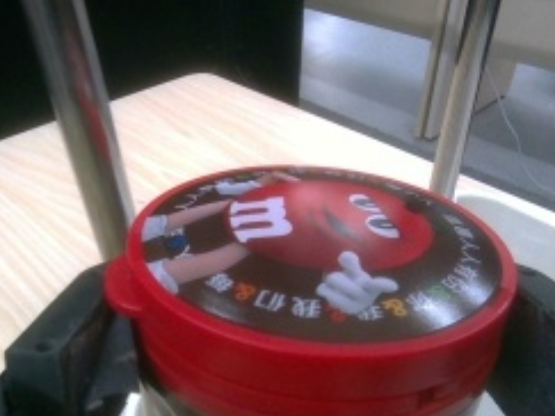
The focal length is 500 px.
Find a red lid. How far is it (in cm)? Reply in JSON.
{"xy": [314, 264], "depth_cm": 7.4}
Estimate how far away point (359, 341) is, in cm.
6.1
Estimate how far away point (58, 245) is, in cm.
34.8
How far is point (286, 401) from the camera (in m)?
0.06
